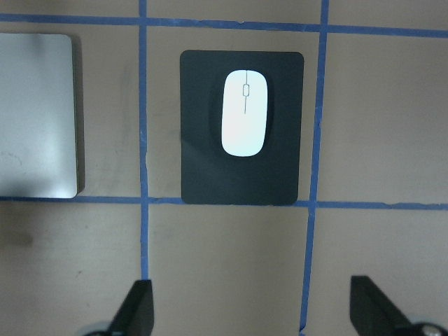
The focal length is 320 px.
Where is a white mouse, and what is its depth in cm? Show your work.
Pixel: (245, 99)
Edge pixels: (242, 156), (247, 70)
Size in the image = sqrt((247 - 242)^2 + (156 - 70)^2) = 86 px
Real size ≈ 11.3 cm
Depth = focal length * real size / size in the image = 320 * 11.3 / 86 = 42.0 cm
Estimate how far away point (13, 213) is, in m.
0.452
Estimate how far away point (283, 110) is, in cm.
44.3
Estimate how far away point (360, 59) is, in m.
0.436
